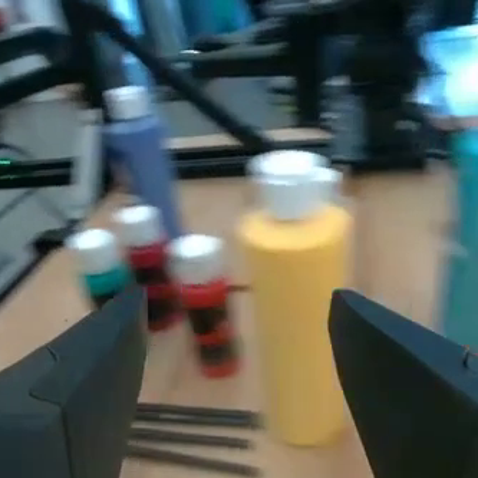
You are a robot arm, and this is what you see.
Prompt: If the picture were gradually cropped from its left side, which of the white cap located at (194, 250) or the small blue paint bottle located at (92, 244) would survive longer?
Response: The white cap.

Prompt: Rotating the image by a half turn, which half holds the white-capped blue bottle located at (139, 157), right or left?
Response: Right.

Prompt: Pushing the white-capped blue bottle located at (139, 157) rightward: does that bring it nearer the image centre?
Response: Yes.

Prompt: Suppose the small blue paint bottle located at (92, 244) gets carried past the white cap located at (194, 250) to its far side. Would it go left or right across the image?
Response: Right.

